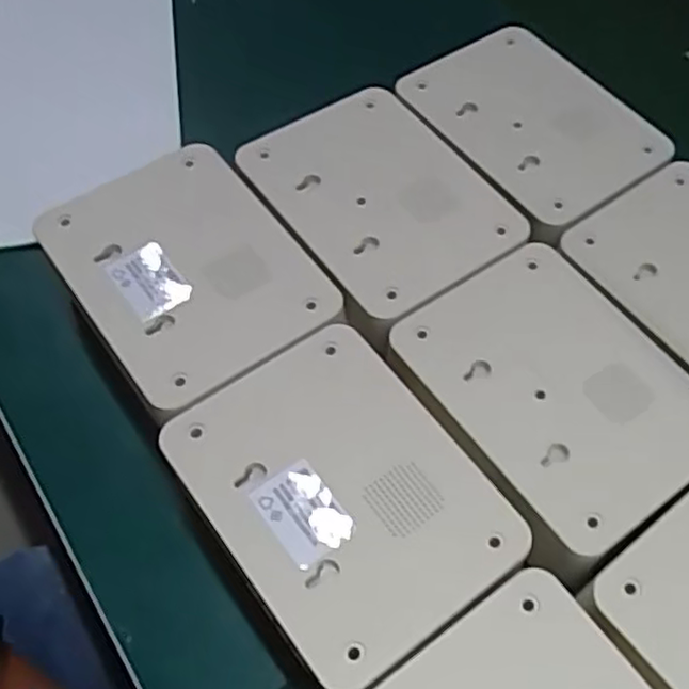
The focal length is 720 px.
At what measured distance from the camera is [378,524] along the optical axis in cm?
29.0

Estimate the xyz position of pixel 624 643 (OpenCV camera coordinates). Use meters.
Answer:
(0.107, 0.114, 0.260)

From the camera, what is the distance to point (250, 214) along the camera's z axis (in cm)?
37.8

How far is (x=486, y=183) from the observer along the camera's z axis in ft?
1.250

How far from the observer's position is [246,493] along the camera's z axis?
0.300 m

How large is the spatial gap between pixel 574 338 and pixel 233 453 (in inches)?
6.43

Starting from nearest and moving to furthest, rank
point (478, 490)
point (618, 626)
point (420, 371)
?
point (618, 626) < point (478, 490) < point (420, 371)

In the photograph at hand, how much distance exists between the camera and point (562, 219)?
1.217 ft

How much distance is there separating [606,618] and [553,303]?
145 mm

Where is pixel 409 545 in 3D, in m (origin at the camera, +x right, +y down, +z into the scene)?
(0.026, 0.081, 0.285)

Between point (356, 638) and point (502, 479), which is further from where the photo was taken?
point (502, 479)

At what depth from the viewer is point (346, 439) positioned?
31.0cm

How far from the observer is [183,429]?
315mm

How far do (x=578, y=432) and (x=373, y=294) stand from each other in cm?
11.6

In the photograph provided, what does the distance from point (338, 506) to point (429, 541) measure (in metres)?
0.040

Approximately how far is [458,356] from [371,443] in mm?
59

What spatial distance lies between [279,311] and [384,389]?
2.53 inches

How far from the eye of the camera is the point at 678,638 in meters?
0.259

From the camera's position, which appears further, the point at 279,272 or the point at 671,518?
the point at 279,272

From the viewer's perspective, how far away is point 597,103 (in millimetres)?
406

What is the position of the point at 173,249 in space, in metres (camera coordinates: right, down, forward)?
(-0.083, -0.046, 0.367)

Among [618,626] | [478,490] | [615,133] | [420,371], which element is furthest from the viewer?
[615,133]

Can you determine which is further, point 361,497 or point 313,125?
point 313,125
